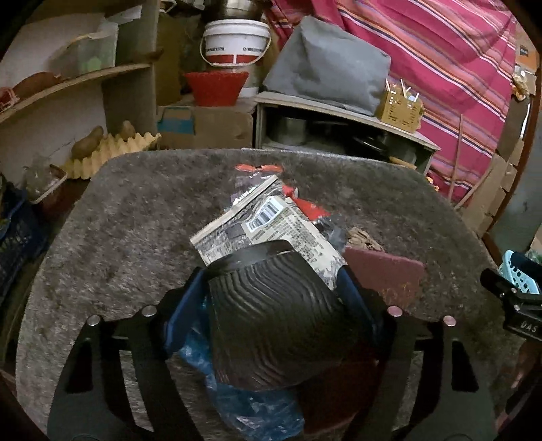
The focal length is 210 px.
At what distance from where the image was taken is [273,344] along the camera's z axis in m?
0.09

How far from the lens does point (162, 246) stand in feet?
0.66

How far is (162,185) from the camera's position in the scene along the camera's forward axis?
276 mm

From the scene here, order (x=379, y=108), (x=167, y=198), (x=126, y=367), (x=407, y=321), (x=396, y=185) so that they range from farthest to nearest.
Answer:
(x=379, y=108) → (x=396, y=185) → (x=167, y=198) → (x=126, y=367) → (x=407, y=321)

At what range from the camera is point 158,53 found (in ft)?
1.43

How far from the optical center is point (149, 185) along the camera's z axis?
0.899 ft

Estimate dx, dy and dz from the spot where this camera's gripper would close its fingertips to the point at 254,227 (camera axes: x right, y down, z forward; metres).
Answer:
(-0.013, -0.026, 0.037)

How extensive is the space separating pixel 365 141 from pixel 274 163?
58.5 centimetres

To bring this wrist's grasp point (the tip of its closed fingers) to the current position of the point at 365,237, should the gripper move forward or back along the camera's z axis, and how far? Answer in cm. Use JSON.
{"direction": "forward", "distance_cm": 5.8}

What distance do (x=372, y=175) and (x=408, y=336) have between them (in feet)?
1.24

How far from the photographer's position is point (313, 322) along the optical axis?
0.09 m

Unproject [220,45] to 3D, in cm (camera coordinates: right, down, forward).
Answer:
(-20.8, -70.8, 63.8)

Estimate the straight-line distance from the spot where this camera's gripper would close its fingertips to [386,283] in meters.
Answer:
0.11

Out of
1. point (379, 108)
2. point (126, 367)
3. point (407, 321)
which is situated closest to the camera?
point (407, 321)

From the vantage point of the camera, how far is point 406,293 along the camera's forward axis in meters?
0.16

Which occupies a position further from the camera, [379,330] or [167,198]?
[167,198]

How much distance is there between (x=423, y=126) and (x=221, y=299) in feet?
4.56

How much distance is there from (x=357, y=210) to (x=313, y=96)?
659 millimetres

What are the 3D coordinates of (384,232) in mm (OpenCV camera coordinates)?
(157, 22, 258)

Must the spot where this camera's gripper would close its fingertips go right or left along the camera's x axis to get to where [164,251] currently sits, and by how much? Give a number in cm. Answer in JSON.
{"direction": "left", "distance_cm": 11.2}

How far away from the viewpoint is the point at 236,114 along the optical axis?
22.92 inches

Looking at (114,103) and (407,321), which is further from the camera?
(114,103)

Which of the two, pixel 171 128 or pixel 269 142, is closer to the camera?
pixel 171 128

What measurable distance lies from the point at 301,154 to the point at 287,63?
621mm

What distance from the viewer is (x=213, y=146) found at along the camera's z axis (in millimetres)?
645

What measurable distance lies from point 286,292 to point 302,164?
29.2 centimetres

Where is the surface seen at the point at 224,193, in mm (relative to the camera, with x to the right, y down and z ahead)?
(-63, -31, 280)
